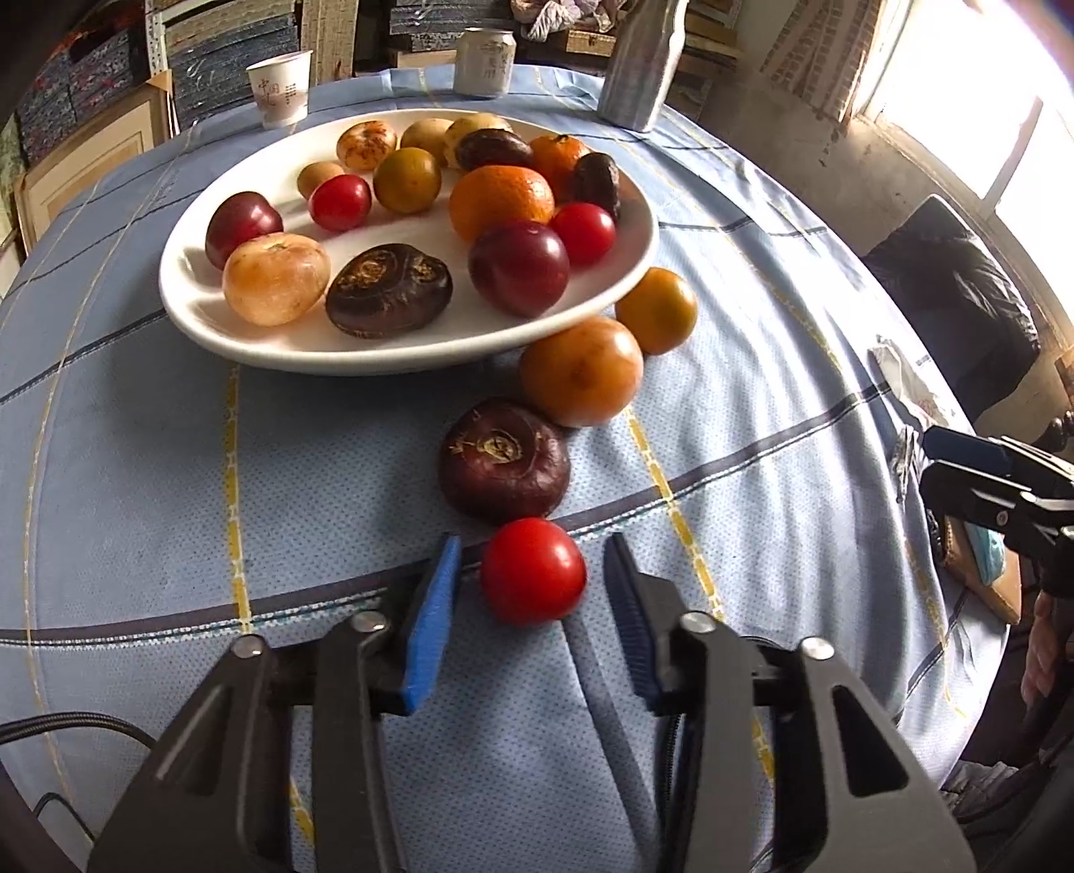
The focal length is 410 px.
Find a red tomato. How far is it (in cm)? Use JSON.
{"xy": [533, 571], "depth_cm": 10.3}
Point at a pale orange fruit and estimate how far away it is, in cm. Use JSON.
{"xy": [582, 371], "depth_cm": 12.7}
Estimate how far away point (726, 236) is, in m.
0.258
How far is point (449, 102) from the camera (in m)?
0.327
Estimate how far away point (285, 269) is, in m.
0.121
